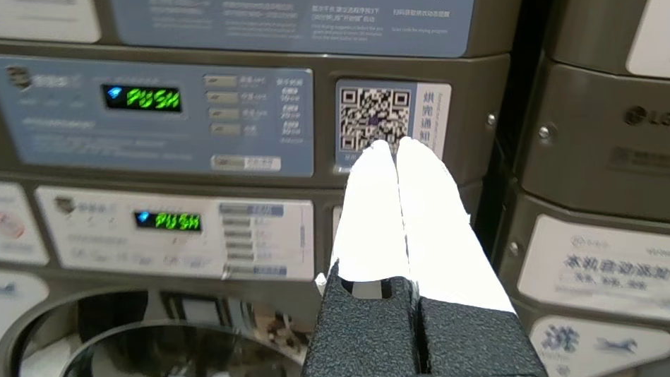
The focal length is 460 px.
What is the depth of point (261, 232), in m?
0.47
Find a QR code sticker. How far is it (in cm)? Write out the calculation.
Location: (375, 114)
Edge pixels: (340, 119), (409, 120)
Apparent span = sqrt((409 - 340)^2 + (120 - 119)^2) = 69 px
Actual span: about 6.1 cm
Depth = focal length * actual span / apparent span = 460 * 6.1 / 69 = 40.7 cm
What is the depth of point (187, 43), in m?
0.37
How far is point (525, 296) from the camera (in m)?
0.49
